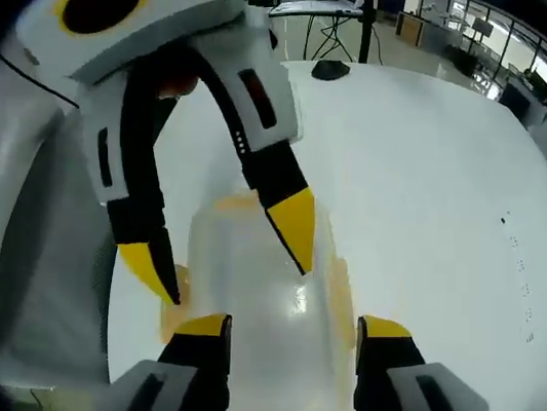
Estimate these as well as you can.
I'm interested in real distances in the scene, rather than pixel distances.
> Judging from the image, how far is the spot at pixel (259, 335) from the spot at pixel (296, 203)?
Best guess: 0.150 m.
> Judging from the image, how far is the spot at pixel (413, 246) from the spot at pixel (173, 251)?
Best guess: 0.278 m.
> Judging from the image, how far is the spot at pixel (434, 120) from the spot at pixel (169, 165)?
Best guess: 0.499 m.
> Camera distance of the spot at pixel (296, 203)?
0.097 m or so.
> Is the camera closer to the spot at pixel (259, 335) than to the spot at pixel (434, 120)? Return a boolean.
True
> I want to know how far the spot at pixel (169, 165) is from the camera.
Looks like 0.309 m.
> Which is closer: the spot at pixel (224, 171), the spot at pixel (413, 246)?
The nearer one is the spot at pixel (413, 246).
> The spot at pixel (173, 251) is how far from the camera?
The spot at pixel (173, 251) sits about 0.233 m away.
